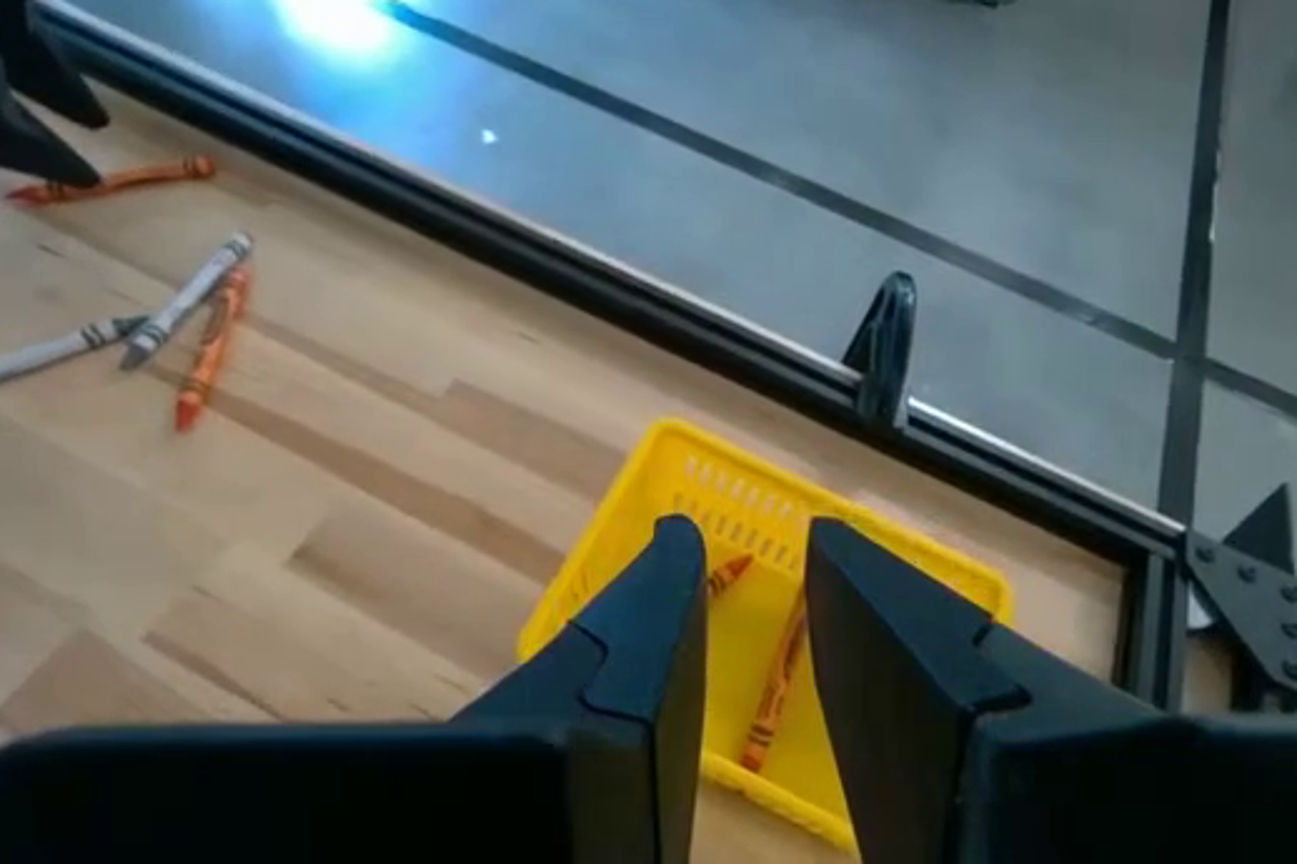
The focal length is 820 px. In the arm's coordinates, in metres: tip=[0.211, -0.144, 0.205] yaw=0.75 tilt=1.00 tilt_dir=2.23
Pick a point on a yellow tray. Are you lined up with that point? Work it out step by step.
Yellow tray: at (692, 477)
Where the gripper would land if lowered vertically: (631, 831)
Offset right in the picture: about 0.016 m
Offset up in the picture: about 0.127 m
Picture right, in the arm's axes = (cos(yaw), sin(yaw)) = (cos(0.75), sin(0.75)) = (0.732, 0.682)
Picture up, in the arm's axes = (-sin(yaw), cos(yaw)) = (-0.682, 0.732)
Move = offset right * picture right + offset up * picture up = 0.016 * (0.732, 0.682) + 0.127 * (-0.682, 0.732) = (-0.075, 0.104) m
Target = tip + move = (0.211, -0.144) + (-0.075, 0.104) = (0.136, -0.040) m
Distance to move = sqrt((-0.075)^2 + 0.104^2) = 0.128 m
Lined up (within 0.02 m)? 0.128 >= 0.02, so no
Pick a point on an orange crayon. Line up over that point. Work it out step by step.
Orange crayon: at (236, 279)
Where the gripper would land if lowered vertically: (631, 831)
Offset right in the picture: about -0.206 m
Offset up in the picture: about 0.235 m
Picture right, in the arm's axes = (cos(yaw), sin(yaw)) = (cos(0.75), sin(0.75)) = (0.732, 0.682)
Picture up, in the arm's axes = (-sin(yaw), cos(yaw)) = (-0.682, 0.732)
Move = offset right * picture right + offset up * picture up = -0.206 * (0.732, 0.682) + 0.235 * (-0.682, 0.732) = (-0.311, 0.032) m
Target = tip + move = (0.211, -0.144) + (-0.311, 0.032) = (-0.100, -0.112) m
Distance to move = sqrt((-0.311)^2 + 0.032^2) = 0.313 m
Lined up to begin with (within 0.02 m)? 0.313 >= 0.02, so no
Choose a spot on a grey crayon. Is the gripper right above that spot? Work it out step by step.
Grey crayon: at (148, 339)
Where the gripper would land if lowered vertically: (631, 831)
Offset right in the picture: about -0.228 m
Offset up in the picture: about 0.191 m
Picture right, in the arm's axes = (cos(yaw), sin(yaw)) = (cos(0.75), sin(0.75)) = (0.732, 0.682)
Picture up, in the arm's axes = (-sin(yaw), cos(yaw)) = (-0.682, 0.732)
Move = offset right * picture right + offset up * picture up = -0.228 * (0.732, 0.682) + 0.191 * (-0.682, 0.732) = (-0.297, -0.016) m
Target = tip + move = (0.211, -0.144) + (-0.297, -0.016) = (-0.086, -0.160) m
Distance to move = sqrt((-0.297)^2 + (-0.016)^2) = 0.297 m
Lined up (within 0.02 m)? 0.297 >= 0.02, so no
